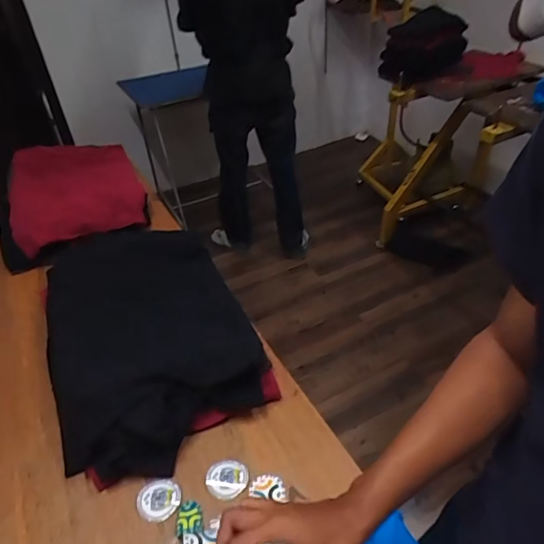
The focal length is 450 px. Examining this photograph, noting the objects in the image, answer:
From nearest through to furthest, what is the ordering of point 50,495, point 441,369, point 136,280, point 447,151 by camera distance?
1. point 50,495
2. point 136,280
3. point 441,369
4. point 447,151

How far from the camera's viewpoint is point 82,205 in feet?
4.043

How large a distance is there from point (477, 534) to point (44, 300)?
3.025 feet

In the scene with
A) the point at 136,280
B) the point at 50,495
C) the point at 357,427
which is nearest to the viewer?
the point at 50,495

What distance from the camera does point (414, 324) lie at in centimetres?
199.9

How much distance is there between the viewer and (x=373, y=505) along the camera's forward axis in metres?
0.439

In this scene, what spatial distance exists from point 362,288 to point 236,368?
1.565 metres

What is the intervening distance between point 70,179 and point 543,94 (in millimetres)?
1657

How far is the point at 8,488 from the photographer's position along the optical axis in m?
0.708

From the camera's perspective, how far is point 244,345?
811mm

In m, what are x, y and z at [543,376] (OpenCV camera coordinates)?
(0.217, 0.083, 0.358)

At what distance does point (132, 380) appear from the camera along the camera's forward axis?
0.736m

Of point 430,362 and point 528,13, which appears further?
point 430,362

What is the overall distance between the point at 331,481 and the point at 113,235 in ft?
2.499

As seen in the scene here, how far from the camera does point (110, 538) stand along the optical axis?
643mm

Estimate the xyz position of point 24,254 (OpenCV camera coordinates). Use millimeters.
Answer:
(-598, -42, 1101)

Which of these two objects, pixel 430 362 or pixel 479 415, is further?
pixel 430 362

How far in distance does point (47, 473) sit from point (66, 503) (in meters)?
0.068

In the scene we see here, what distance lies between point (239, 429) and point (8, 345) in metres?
0.531

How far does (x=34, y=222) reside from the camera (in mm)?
1233

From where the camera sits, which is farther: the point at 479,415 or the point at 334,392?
the point at 334,392

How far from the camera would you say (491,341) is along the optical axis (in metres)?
0.456

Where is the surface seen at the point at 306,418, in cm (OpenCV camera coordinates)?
(6.0, 25.4, 77.7)
